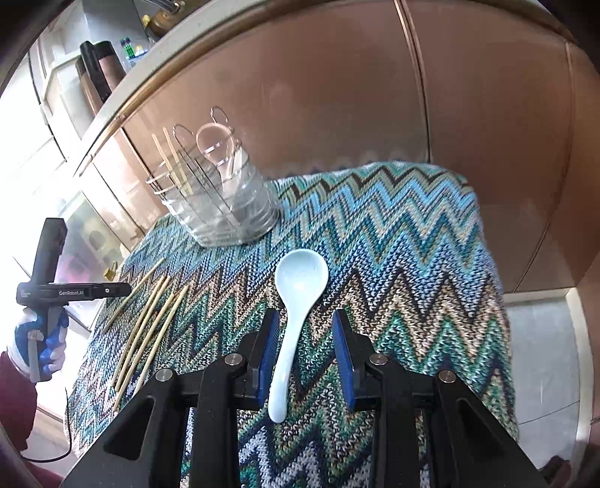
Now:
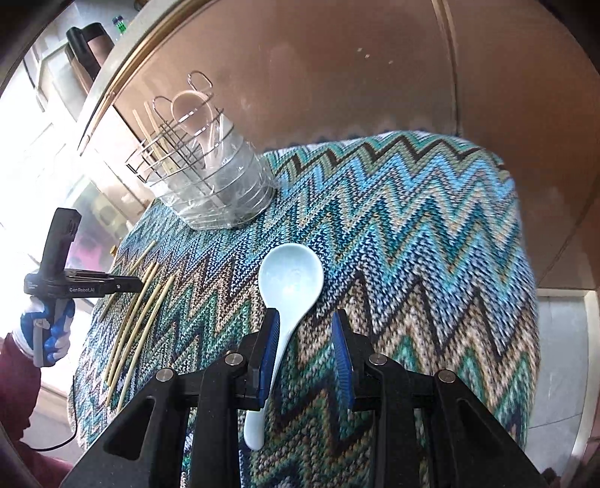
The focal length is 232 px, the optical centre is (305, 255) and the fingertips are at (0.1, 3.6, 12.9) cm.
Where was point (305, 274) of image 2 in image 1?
[312, 273]
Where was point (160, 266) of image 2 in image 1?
[171, 279]
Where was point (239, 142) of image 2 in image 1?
[253, 171]
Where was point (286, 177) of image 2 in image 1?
[287, 202]
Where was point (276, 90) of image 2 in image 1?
[277, 126]
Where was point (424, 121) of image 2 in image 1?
[401, 152]
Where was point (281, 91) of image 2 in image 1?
[282, 128]
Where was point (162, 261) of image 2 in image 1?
[173, 275]
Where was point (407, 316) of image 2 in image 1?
[394, 296]
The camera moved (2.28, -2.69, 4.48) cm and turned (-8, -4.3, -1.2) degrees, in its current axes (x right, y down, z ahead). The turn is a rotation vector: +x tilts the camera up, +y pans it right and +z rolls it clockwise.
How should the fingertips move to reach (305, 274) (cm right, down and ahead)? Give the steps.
Match in image 1: (312, 273)
Lens distortion: small
Without the rotation = (312, 273) rotated by (8, 4.3, 1.2) degrees = (329, 241)
Parallax in y = 241 - 274 = -33 px
Pixels from centre = 241 - 255 = -14 px
Depth = (focal length * move down - pixels from centre * move ahead) / parallax = (232 * (-2.69) - (-14) * 4.48) / (-33) = (-624.08 - (-62.72)) / (-33) = -561.36 / (-33) = 17.0 cm
Right of the camera = (x - centre x) * depth / focal length = (305 - 305) * 17.0 / 232 = 0.0 cm
Down from the camera = (y - centre y) * depth / focal length = (274 - 255) * 17.0 / 232 = 1.4 cm
Offset = (right, down, depth) - fingertips = (0.0, 1.4, 17.0) - (0.1, 3.6, 12.9) = (-0.1, -2.2, 4.1) cm
Between the fingers? no
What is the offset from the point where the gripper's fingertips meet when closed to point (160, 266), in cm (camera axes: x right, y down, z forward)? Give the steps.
Match in image 1: (171, 279)
Lens distortion: too large to triangulate
Depth by eye: about 27.0 cm
Right of the camera: about -19.7 cm
Down from the camera: about 1.4 cm
Offset = (right, down, depth) - fingertips = (-19.7, 1.4, 27.0) - (0.1, 3.6, 12.9) = (-19.8, -2.2, 14.1) cm
Between the fingers? no
